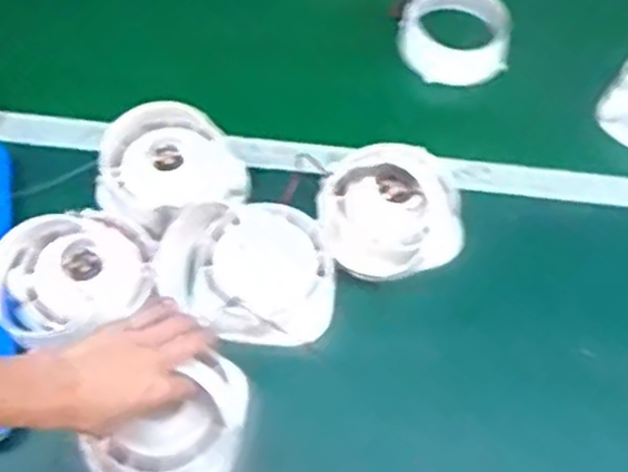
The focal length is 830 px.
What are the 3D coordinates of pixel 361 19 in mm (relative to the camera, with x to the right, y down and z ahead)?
(68, -308, 1182)

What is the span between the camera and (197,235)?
2.728 feet

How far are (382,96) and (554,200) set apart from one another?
1.279ft

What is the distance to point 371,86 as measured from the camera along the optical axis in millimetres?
1216

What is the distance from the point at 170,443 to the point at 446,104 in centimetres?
69.5

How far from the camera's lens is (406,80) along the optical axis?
1.208 metres

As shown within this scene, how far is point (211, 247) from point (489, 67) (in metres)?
0.427

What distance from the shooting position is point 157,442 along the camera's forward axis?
0.719m

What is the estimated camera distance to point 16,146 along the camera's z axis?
2.952ft

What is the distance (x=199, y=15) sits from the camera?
121.8cm

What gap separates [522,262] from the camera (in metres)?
0.940

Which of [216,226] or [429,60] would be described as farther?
[429,60]

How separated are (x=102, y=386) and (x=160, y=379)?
0.175 feet

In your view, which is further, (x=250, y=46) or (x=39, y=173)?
(x=250, y=46)

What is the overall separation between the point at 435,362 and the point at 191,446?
35.4 cm

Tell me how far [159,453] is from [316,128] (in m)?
0.645

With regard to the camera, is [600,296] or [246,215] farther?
[600,296]

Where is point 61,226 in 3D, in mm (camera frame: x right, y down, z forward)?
(-245, -9, 808)

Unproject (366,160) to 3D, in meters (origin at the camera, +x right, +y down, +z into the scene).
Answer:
(0.055, -0.079, 0.873)

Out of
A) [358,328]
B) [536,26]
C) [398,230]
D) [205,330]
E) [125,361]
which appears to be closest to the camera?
[125,361]

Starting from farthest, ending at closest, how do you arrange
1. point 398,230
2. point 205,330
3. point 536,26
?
point 536,26
point 398,230
point 205,330

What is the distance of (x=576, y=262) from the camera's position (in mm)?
943

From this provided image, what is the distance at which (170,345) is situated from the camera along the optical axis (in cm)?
68.1
